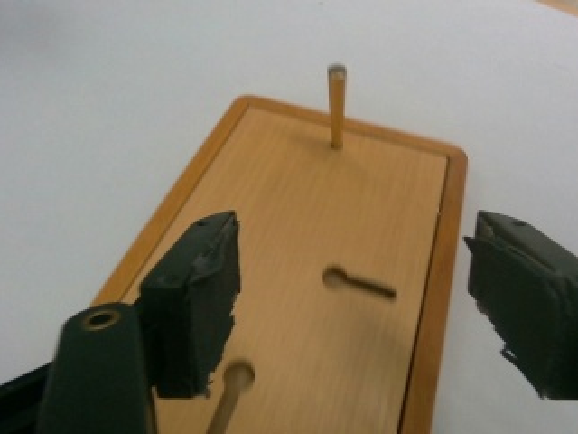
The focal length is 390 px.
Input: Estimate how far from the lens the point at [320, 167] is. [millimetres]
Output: 188 mm
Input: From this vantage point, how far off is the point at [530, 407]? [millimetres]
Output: 141 mm
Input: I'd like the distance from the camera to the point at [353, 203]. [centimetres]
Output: 17.5 cm
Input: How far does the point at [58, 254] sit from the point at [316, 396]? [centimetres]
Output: 13.0 cm
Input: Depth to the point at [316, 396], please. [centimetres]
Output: 13.3 cm
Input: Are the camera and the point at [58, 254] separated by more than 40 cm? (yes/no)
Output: no
